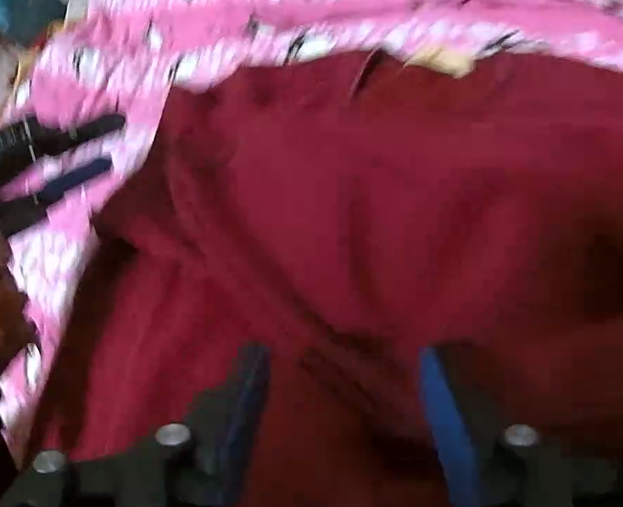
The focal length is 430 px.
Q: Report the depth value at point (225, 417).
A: Roughly 8.7 cm from the viewpoint.
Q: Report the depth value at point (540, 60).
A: Roughly 21.9 cm from the viewpoint.
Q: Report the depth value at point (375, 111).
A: Roughly 26.0 cm from the viewpoint.
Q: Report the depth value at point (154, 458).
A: Roughly 7.1 cm from the viewpoint.
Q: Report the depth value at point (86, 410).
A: Roughly 22.9 cm from the viewpoint.
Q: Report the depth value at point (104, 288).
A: Roughly 26.1 cm from the viewpoint.
